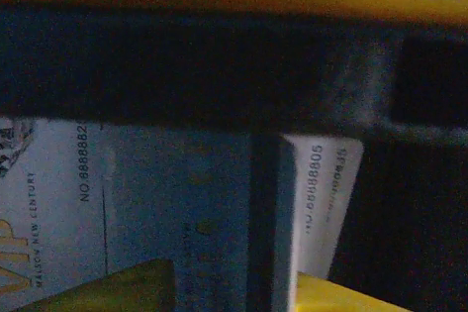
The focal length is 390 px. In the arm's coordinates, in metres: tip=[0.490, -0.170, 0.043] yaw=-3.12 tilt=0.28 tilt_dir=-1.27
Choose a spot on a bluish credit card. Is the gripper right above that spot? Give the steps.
Bluish credit card: at (187, 201)
Where the gripper would land: (216, 254)
Error right in the picture ≈ -0.008 m
Error up in the picture ≈ 0.015 m
Picture right, in the arm's axes = (cos(yaw), sin(yaw)) = (cos(-3.12), sin(-3.12)) = (-1.000, -0.022)
Picture up, in the arm's axes = (-sin(yaw), cos(yaw)) = (0.022, -1.000)
Move = error right × picture right + error up × picture up = -0.008 × (-1.000, -0.022) + 0.015 × (0.022, -1.000) = (0.008, -0.015) m
New position = tip + move = (0.490, -0.170) + (0.008, -0.015) = (0.498, -0.185) m
Length of the move = √(0.008² + (-0.015)²) = 0.017 m
Lined up (within 0.02 m)? 0.017 < 0.02, so yes
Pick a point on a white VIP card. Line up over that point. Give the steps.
White VIP card: at (9, 201)
Where the gripper would land: (216, 254)
Error right in the picture ≈ -0.060 m
Error up in the picture ≈ 0.013 m
Picture right, in the arm's axes = (cos(yaw), sin(yaw)) = (cos(-3.12), sin(-3.12)) = (-1.000, -0.022)
Picture up, in the arm's axes = (-sin(yaw), cos(yaw)) = (0.022, -1.000)
Move = error right × picture right + error up × picture up = -0.060 × (-1.000, -0.022) + 0.013 × (0.022, -1.000) = (0.060, -0.012) m
New position = tip + move = (0.490, -0.170) + (0.060, -0.012) = (0.550, -0.182) m
Length of the move = √(0.060² + (-0.012)²) = 0.061 m
Lined up before the move (within 0.02 m)? 0.061 ≥ 0.02, so no
